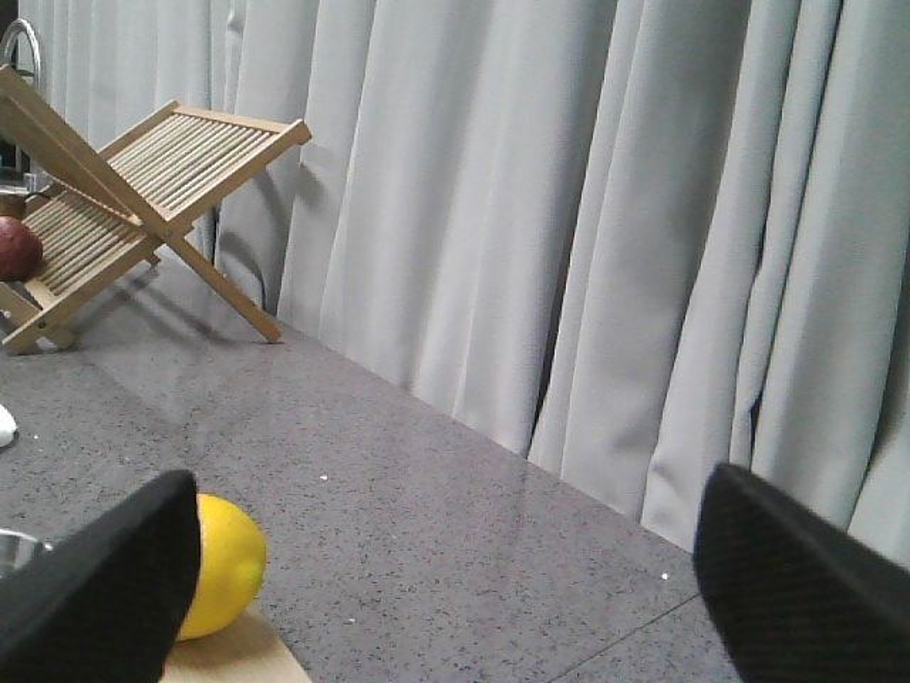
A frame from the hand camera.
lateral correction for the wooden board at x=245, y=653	left
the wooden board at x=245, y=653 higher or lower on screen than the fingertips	lower
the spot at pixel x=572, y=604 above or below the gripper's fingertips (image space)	below
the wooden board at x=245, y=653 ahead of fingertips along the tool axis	159 millimeters
